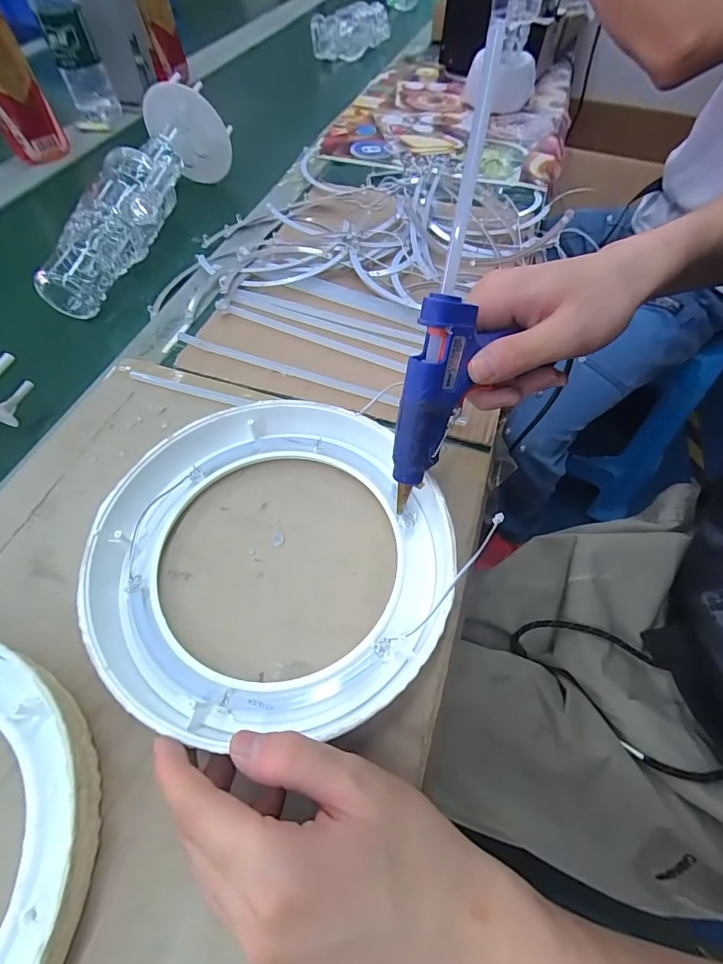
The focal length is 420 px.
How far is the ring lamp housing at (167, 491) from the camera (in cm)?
26.7
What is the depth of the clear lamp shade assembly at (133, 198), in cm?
45.2
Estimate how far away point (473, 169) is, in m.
0.194
